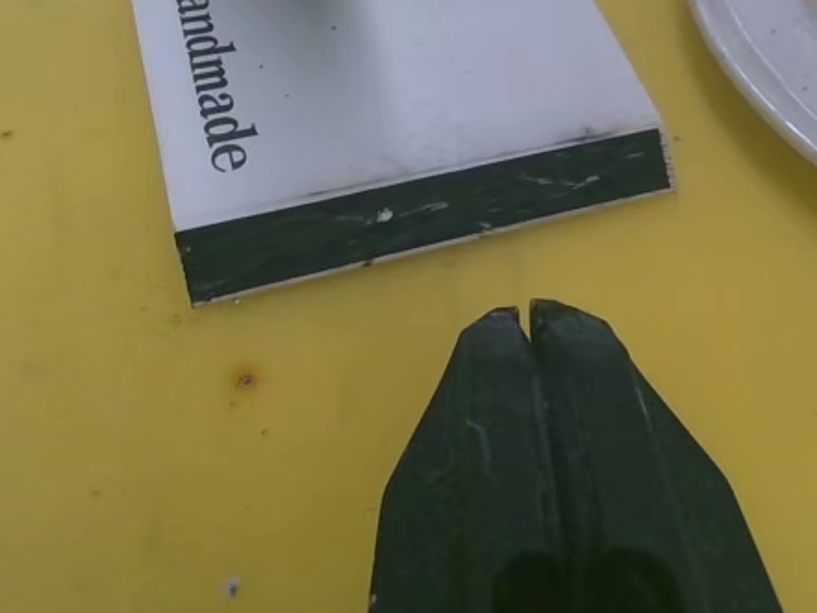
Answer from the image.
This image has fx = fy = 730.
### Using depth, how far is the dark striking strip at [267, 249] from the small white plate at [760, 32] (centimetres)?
10.0 centimetres

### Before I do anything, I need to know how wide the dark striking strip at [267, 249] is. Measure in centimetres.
1.1 centimetres

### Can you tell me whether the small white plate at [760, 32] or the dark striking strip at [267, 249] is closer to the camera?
the dark striking strip

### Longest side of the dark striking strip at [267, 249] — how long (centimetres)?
8.5 centimetres

